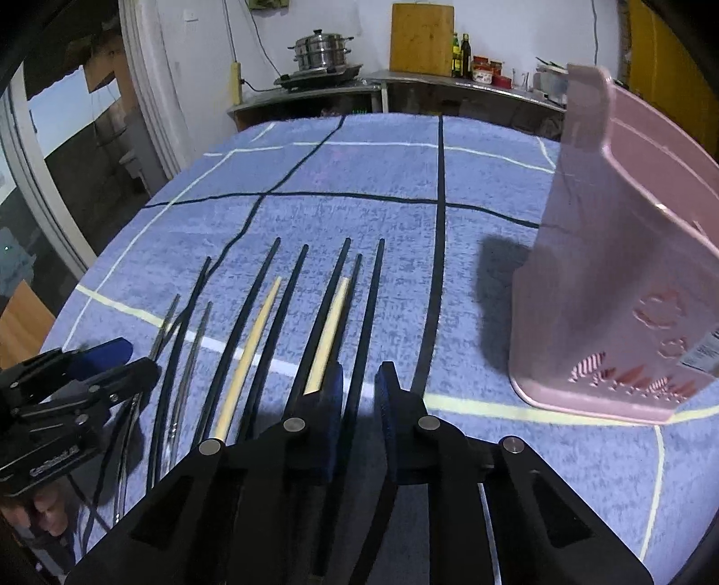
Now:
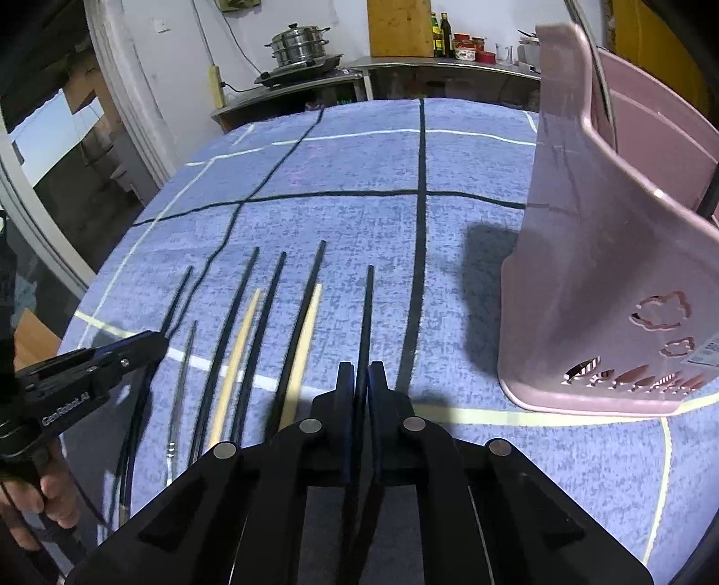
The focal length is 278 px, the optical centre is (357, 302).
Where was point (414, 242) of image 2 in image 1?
[433, 247]
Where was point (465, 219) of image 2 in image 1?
[481, 231]
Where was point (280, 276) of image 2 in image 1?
[301, 267]
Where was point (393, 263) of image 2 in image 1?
[413, 264]
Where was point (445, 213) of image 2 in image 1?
[462, 224]
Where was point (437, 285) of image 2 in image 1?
[455, 287]
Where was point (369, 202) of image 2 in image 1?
[391, 207]
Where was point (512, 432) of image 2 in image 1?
[521, 426]
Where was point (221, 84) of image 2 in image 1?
[241, 81]
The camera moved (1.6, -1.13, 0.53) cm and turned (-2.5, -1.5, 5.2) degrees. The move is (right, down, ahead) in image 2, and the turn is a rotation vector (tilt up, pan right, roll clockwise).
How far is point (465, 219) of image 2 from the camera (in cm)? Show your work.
Match in image 1: (481, 231)
Lens distortion: too large to triangulate
Depth ~ 17.5 cm
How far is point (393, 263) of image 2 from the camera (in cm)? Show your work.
Match in image 1: (413, 264)
Lens distortion: small
Without the rotation = (413, 264) rotated by (2.5, 1.5, -5.2) degrees = (417, 246)
Parallax in x = 417 - 393 = 24 px
Pixels from centre = 417 - 357 = 60 px
Depth = (focal length * move right - pixels from centre * move ahead) / parallax = (278 * 1.6 - 60 * 0.53) / 24 = (444.8 - 31.8) / 24 = 413 / 24 = 17.2 cm
